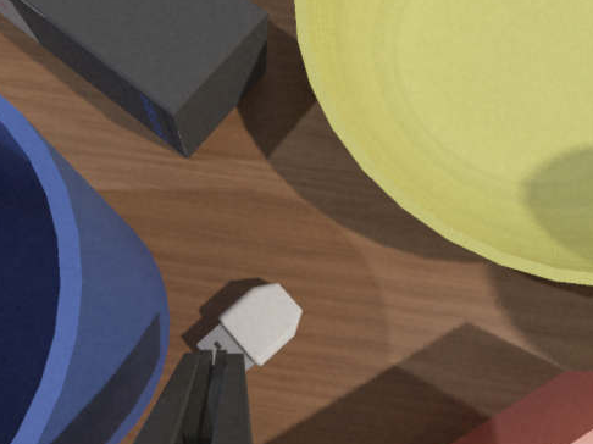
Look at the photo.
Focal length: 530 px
[request] Which one is less deep in the scene, the box at x=123, y=17 or the bowl at x=497, y=84?
[reply] The box
[request] What is the Euclidean distance between the box at x=123, y=17 and the point at x=116, y=153 (cm)?
[reply] About 4.1 cm
[request] Say the depth of the point at x=23, y=322. (Unit: cm)
[reply] About 14.2 cm
[request] Distance, the point at x=343, y=112 to the plug at x=255, y=325 (cm)?
[reply] About 6.1 cm
